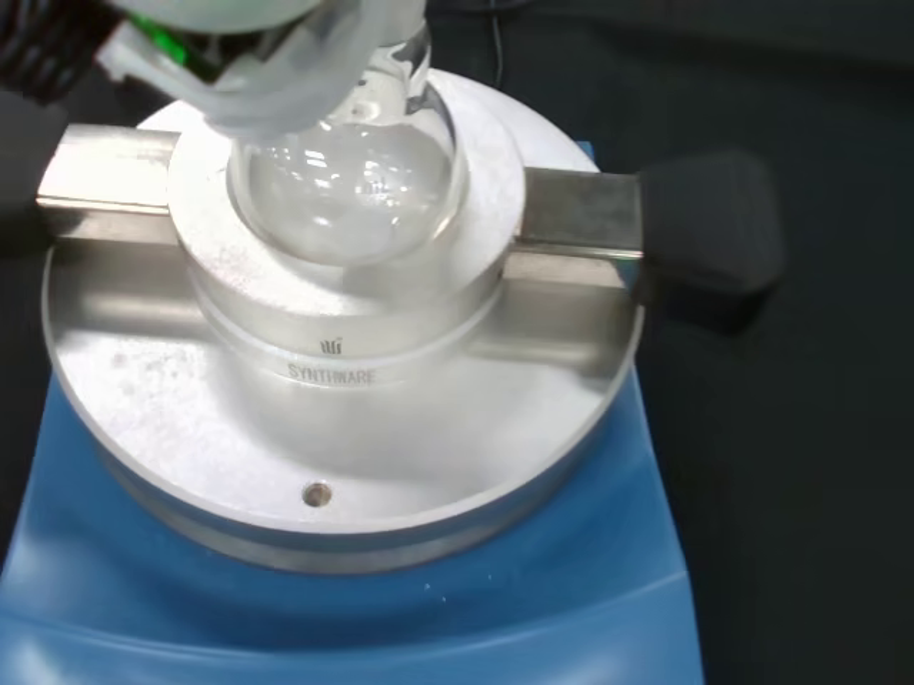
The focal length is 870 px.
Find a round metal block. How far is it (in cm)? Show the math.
Location: (287, 474)
Edge pixels: (67, 394), (583, 439)
Size in the image = sqrt((583 - 67)**2 + (439 - 394)**2) = 518 px
Actual size ~ 11.4 cm
Depth = focal length * actual size / size in the image = 870 * 11.4 / 518 = 19.1 cm
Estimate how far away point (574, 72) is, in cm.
39.6
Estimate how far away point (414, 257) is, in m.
0.183
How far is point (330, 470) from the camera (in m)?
0.187
